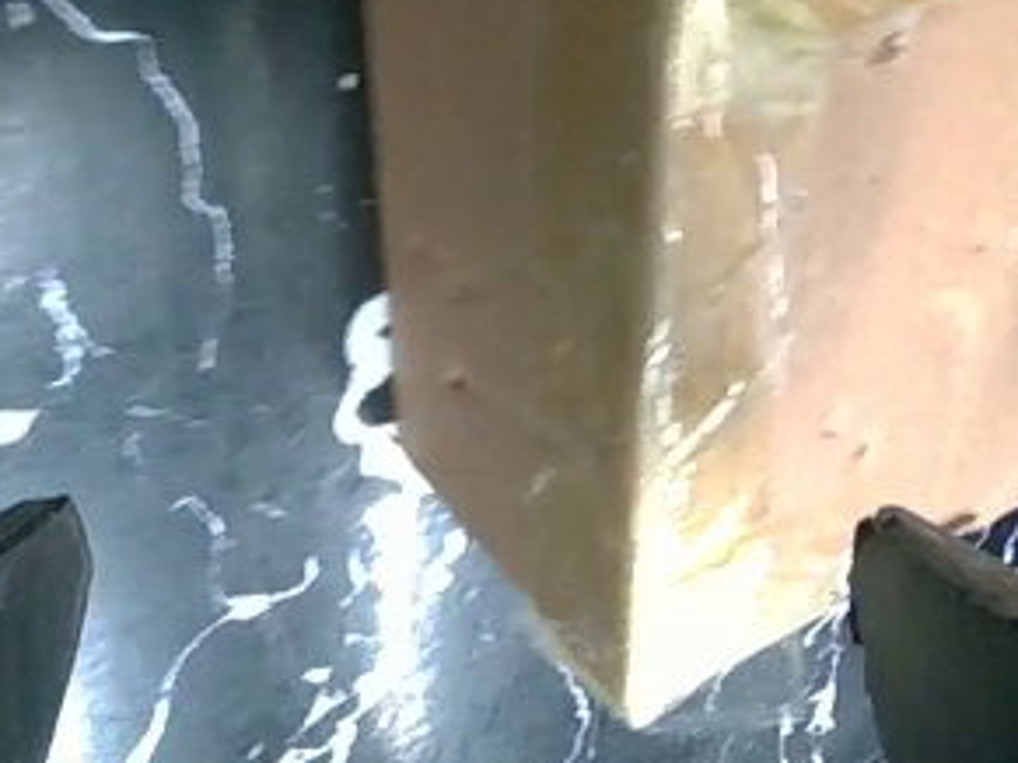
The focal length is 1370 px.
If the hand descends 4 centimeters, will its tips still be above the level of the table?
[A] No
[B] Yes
[B] Yes
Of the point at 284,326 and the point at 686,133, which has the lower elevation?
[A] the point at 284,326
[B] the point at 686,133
[A] the point at 284,326
